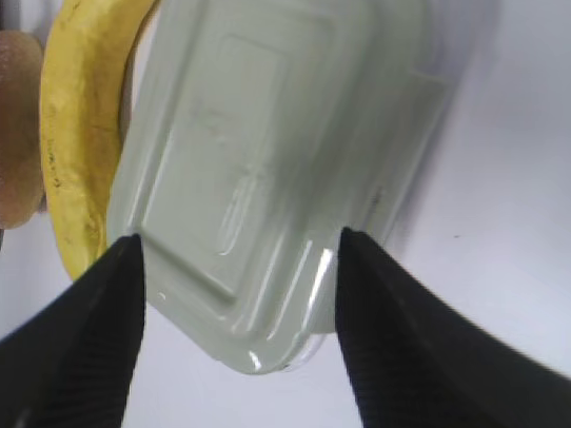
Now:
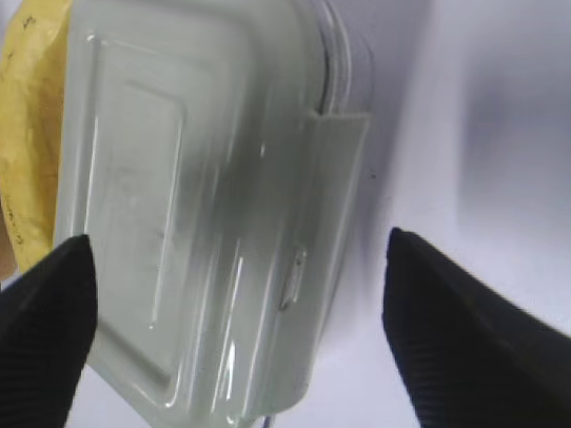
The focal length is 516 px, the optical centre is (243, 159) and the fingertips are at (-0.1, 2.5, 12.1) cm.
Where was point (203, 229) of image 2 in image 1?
[292, 168]
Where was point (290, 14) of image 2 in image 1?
out of view
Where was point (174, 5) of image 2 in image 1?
out of view
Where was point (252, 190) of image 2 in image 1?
[347, 136]
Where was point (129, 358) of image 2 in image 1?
[192, 283]
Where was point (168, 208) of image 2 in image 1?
[256, 148]
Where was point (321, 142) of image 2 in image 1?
[417, 99]
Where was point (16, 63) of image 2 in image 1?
[80, 14]
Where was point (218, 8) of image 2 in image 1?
out of view
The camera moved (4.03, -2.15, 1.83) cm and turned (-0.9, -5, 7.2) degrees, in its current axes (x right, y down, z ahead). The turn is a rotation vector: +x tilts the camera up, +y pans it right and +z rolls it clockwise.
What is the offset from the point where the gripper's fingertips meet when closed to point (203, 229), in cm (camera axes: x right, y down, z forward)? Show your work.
Same point in image 1: (292, 168)
Lens distortion: small
Corrected for the turn = (292, 168) rotated by (0.9, 5, -7.2) degrees = (338, 151)
Disparity in x = 338 - 203 = 135 px
Pixels from centre = 338 - 243 = 95 px
Depth = (focal length * move right - pixels from centre * move ahead) / disparity = (516 * 4.03 - 95 * 1.83) / 135 = (2079.48 - 173.85) / 135 = 1905.63 / 135 = 14.1 cm
Right of the camera = (x - centre x) * depth / focal length = (203 - 243) * 14.1 / 516 = -1.1 cm
Down from the camera = (y - centre y) * depth / focal length = (229 - 159) * 14.1 / 516 = 1.9 cm
From the fingertips = (right, down, depth) - fingertips = (-1.1, 1.9, 14.1) - (-0.1, 2.5, 12.1) = (-1.0, -0.6, 2.0) cm
Between the fingers? no
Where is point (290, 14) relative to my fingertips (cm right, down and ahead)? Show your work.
Same point in image 1: out of view, so can't triangulate
Depth ~ 11.9 cm
Right of the camera = (x - centre x) * depth / focal length = (290 - 243) * 11.9 / 516 = 1.1 cm
Down from the camera = (y - centre y) * depth / focal length = (14 - 159) * 11.9 / 516 = -3.3 cm
From the fingertips = (right, down, depth) - fingertips = (1.1, -3.3, 11.9) - (-0.1, 2.5, 12.1) = (1.2, -5.8, -0.2) cm
Between the fingers? no
